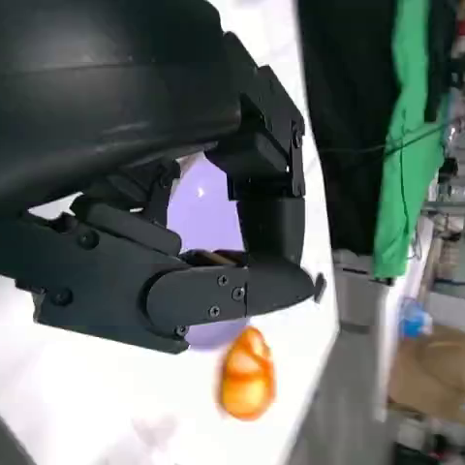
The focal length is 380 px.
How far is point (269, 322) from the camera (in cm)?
53.6
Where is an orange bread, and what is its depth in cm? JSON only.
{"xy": [245, 373], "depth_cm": 42.7}
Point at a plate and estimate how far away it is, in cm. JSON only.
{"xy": [204, 198], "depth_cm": 36.9}
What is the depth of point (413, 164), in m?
0.880
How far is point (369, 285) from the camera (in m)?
0.972
